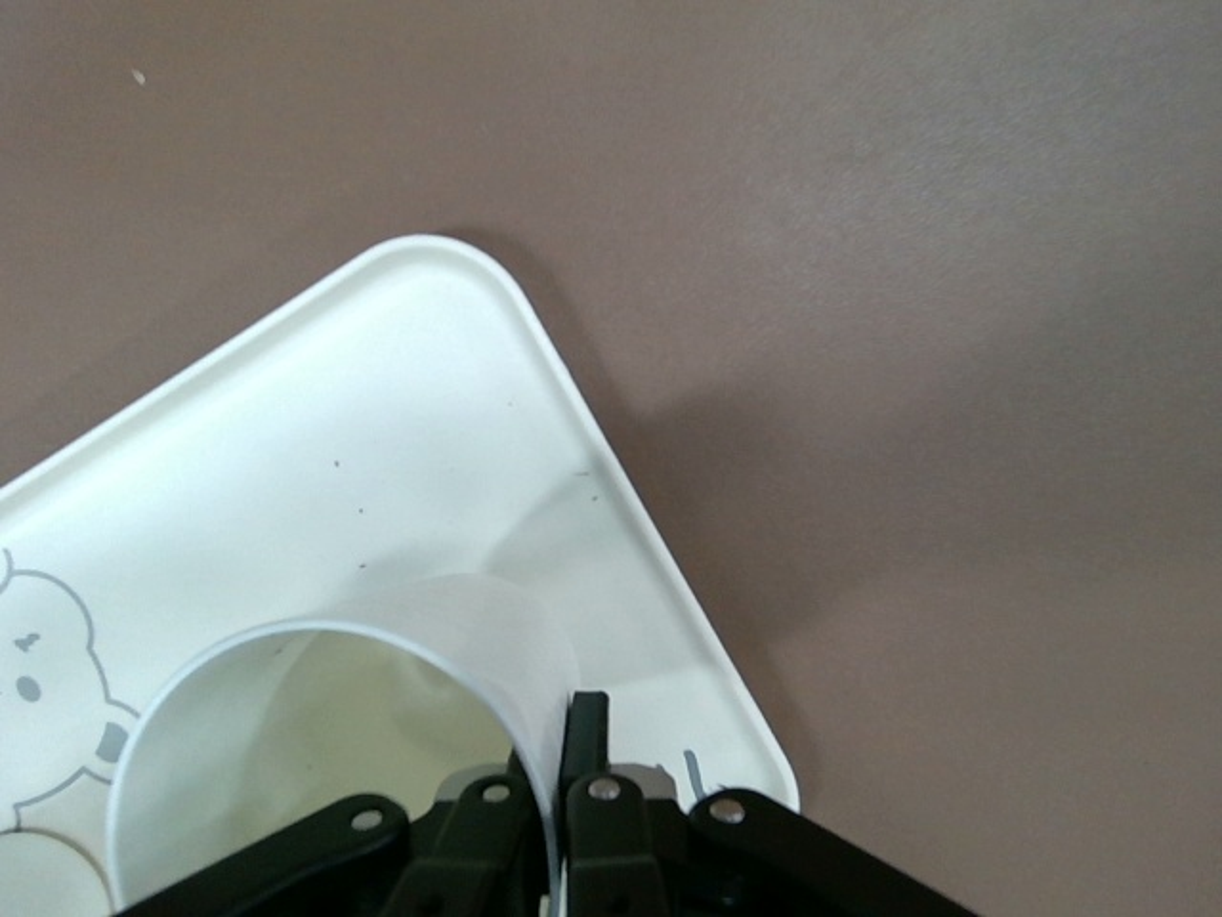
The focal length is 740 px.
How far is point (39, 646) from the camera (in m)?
0.250
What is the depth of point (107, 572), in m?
0.243
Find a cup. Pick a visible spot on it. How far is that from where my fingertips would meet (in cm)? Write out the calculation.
Where the fingertips would meet: pixel (566, 730), depth ≈ 16.4 cm
Cup: pixel (388, 692), depth ≈ 20.7 cm
Ahead = object depth − fingertip depth = 20.7 − 16.4 = 4.3 cm
Right of the fingertips ≈ -5.3 cm
Down from the fingertips ≈ 0.5 cm
Straight-line distance = √(ahead² + right² + down²) = √(4.3² + (-5.3)² + 0.5²) = 6.8 cm
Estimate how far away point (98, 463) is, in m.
0.235
